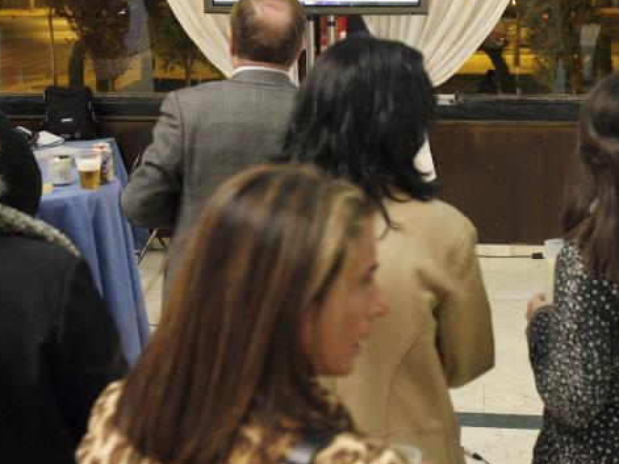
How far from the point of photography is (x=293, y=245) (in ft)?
3.98

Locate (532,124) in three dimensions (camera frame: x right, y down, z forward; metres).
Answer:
(1.23, -0.59, 6.33)

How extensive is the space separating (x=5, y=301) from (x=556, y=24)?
16.7 feet

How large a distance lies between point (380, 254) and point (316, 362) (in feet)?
2.31

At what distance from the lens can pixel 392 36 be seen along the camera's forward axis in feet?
19.8

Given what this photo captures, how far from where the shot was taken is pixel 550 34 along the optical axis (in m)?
6.34

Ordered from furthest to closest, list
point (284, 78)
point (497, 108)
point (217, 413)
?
point (497, 108) → point (284, 78) → point (217, 413)

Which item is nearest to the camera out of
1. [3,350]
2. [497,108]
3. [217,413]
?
[217,413]

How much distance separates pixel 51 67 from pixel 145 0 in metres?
0.70

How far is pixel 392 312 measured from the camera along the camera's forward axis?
1954mm

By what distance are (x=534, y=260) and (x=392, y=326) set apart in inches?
180

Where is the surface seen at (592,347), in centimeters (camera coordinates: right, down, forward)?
(47, 19, 191)

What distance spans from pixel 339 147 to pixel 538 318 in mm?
474

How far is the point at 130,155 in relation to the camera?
21.8 feet

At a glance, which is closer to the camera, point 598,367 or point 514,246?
point 598,367

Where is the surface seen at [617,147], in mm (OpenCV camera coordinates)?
(508, -139, 1895)

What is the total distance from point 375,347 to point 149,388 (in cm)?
77

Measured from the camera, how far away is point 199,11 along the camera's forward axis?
20.2 feet

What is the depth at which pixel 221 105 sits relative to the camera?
123 inches

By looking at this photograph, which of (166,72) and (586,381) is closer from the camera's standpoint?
(586,381)

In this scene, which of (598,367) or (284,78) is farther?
(284,78)

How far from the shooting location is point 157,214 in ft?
10.5

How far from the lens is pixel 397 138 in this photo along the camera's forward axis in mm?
1998
